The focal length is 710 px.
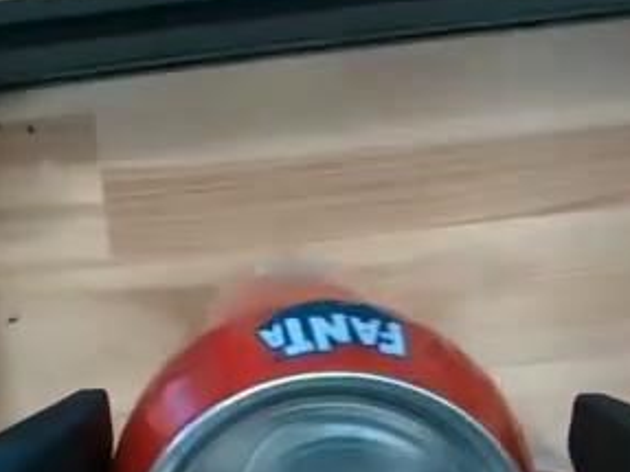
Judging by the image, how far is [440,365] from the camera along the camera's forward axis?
0.305 ft

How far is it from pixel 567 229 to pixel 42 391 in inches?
6.35

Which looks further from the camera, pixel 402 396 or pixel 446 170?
pixel 446 170

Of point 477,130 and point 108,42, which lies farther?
point 477,130

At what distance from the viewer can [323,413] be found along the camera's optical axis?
0.286 ft

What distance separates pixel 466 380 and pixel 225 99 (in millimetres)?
132

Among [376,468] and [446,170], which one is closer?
[376,468]

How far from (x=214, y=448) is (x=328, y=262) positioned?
0.124 metres

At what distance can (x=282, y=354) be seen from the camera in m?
0.090

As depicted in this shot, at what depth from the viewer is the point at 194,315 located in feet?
0.674

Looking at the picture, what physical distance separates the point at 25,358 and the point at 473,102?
149 mm

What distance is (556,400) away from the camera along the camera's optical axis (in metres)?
0.213

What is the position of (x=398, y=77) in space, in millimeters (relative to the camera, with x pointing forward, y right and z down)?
(206, 23, -44)

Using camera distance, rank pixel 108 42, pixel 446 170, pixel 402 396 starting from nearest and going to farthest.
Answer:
pixel 402 396, pixel 108 42, pixel 446 170

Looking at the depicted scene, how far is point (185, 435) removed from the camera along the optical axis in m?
0.085

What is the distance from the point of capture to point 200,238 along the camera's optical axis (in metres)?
0.205

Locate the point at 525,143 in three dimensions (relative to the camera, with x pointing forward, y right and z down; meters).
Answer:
(0.209, 0.060, -0.026)

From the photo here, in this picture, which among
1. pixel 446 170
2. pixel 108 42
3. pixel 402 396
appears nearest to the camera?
pixel 402 396

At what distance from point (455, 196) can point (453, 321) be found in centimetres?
3.6

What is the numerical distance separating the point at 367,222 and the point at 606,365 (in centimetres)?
8.4

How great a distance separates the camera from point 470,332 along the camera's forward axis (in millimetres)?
211

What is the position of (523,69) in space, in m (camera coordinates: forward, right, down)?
(0.208, 0.058, -0.046)

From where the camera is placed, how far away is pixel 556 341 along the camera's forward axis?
8.36 inches
